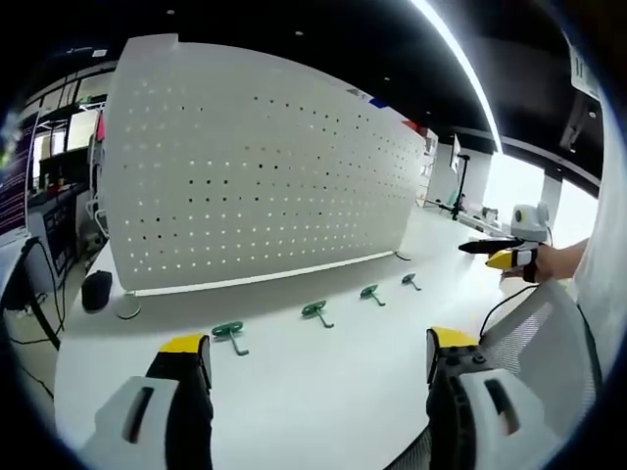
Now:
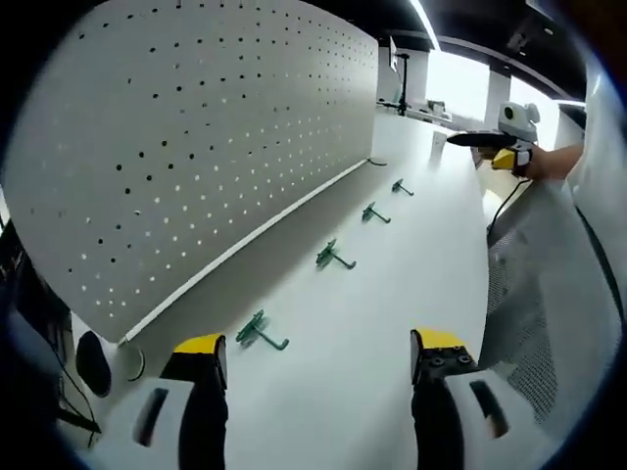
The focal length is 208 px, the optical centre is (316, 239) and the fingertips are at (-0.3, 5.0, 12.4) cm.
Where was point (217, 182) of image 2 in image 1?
[252, 225]
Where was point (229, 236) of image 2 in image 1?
[246, 269]
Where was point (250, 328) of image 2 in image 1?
[227, 331]
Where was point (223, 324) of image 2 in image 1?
[209, 322]
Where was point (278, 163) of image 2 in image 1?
[305, 229]
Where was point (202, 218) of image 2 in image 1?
[232, 245]
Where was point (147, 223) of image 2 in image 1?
[193, 227]
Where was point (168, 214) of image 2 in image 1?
[210, 230]
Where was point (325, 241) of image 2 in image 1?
[317, 300]
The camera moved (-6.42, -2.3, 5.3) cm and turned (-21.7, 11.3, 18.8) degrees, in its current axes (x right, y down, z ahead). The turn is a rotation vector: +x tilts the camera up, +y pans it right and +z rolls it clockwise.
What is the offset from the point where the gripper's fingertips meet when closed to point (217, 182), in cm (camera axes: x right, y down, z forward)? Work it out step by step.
Match in image 1: (252, 225)
Lens distortion: too large to triangulate
Estimated depth: about 21.9 cm
Right of the camera: about -11.8 cm
Down from the camera: about -6.7 cm
From the fingertips = (right, down, depth) - fingertips = (-11.8, -6.7, 21.9) - (-0.3, 5.0, 12.4) = (-11.5, -11.7, 9.5) cm
If I closed now, would that point be between the fingertips? no
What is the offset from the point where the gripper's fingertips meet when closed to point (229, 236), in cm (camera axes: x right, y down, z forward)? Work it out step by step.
Match in image 1: (246, 269)
Lens distortion: too large to triangulate
Estimated depth: about 27.0 cm
Right of the camera: about -12.0 cm
Down from the camera: about -0.4 cm
From the fingertips = (right, down, depth) - fingertips = (-12.0, -0.4, 27.0) - (-0.3, 5.0, 12.4) = (-11.7, -5.4, 14.6) cm
If I closed now, would that point be between the fingertips? no
